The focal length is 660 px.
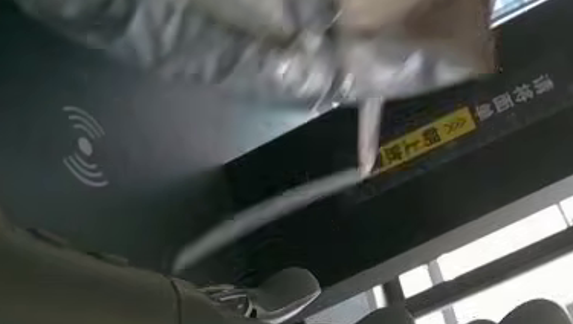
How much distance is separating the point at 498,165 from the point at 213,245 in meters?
0.220

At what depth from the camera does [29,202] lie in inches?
13.99

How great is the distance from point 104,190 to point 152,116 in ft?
0.354

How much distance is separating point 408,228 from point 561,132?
0.429 feet

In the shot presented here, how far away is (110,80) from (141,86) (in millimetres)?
38

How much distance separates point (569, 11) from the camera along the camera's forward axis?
0.478m

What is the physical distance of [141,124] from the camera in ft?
1.625

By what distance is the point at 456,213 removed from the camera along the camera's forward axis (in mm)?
466

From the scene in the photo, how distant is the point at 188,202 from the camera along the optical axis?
50.4 cm

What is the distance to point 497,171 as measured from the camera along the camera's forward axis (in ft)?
1.510

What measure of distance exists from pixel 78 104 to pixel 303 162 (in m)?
0.184

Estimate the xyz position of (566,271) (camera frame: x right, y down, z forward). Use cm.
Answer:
(137.8, 54.1, 307.9)

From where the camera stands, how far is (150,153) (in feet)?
1.599

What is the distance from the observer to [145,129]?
498 mm

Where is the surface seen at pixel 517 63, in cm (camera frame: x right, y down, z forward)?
(17.7, -7.6, 48.3)

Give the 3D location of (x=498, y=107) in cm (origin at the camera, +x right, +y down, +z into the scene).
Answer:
(16.0, -4.1, 47.8)

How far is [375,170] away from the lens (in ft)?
1.670
